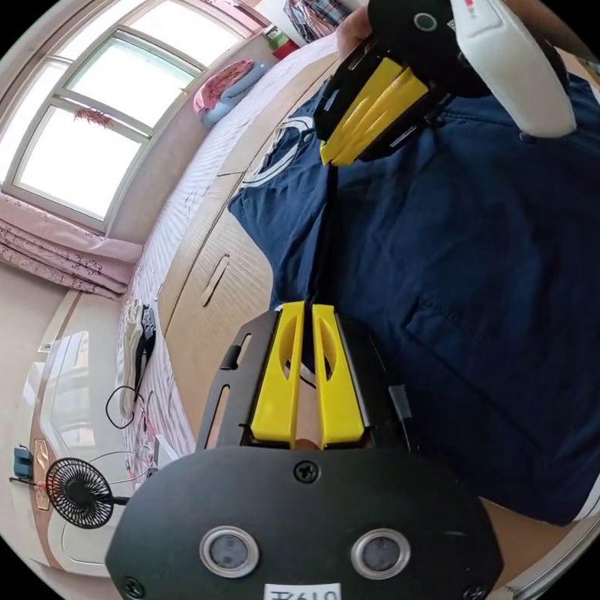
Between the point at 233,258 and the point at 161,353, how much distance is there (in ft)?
1.77

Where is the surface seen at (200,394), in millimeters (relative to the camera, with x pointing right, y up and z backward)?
(-232, -217, -439)

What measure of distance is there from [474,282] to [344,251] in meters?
0.17

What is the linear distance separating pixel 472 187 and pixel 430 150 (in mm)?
85

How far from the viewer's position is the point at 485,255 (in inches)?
6.13

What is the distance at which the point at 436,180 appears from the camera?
203 millimetres

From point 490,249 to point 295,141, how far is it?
510 millimetres

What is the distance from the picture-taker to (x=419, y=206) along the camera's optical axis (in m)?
0.21

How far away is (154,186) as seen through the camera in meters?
2.17

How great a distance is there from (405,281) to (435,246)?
4.8cm

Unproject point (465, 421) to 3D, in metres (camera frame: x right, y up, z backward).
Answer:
(0.143, -0.104, -0.134)

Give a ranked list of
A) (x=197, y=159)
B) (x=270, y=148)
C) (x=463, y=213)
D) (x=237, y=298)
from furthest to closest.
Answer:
(x=197, y=159) → (x=270, y=148) → (x=237, y=298) → (x=463, y=213)

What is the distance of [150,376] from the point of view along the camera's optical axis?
2.549ft

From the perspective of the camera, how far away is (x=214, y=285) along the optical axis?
20.55 inches

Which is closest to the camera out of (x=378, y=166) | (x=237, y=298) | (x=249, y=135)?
(x=378, y=166)

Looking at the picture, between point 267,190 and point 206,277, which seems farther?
point 206,277

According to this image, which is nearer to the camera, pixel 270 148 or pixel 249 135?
pixel 270 148

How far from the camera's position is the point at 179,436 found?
487 mm

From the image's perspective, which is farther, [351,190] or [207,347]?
[207,347]

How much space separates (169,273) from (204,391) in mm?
700

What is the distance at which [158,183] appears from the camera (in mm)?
2184

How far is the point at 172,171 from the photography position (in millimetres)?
2209

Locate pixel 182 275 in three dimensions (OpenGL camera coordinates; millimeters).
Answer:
(-438, 92, -733)
